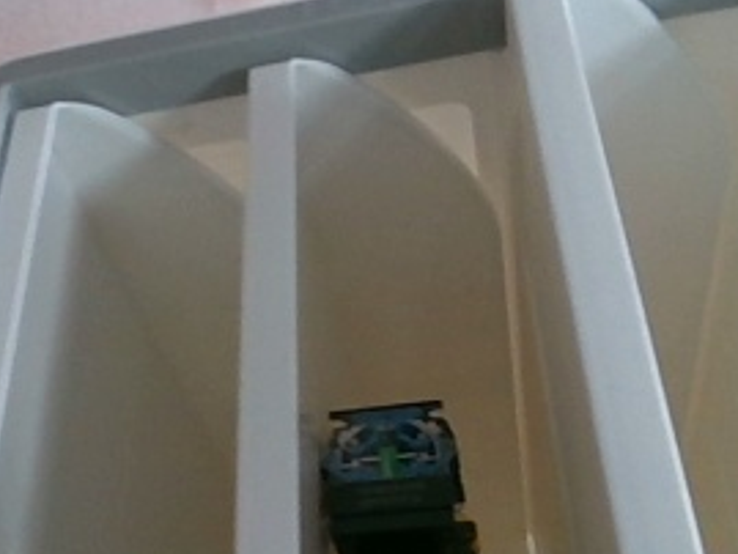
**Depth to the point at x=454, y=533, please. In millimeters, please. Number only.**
277

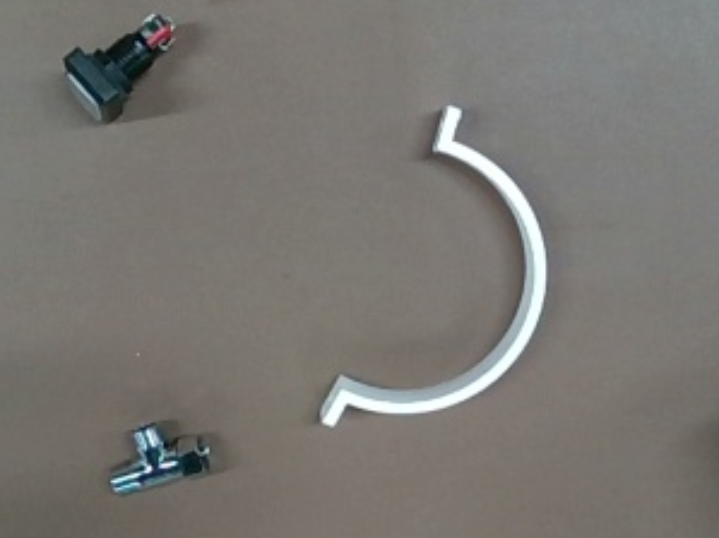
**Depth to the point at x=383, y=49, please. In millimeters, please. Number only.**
533

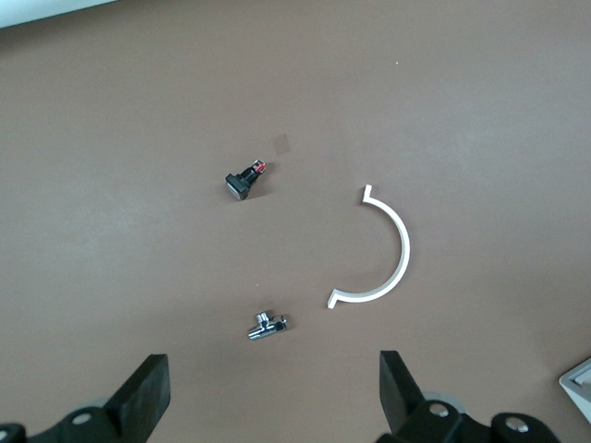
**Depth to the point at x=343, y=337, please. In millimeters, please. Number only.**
555

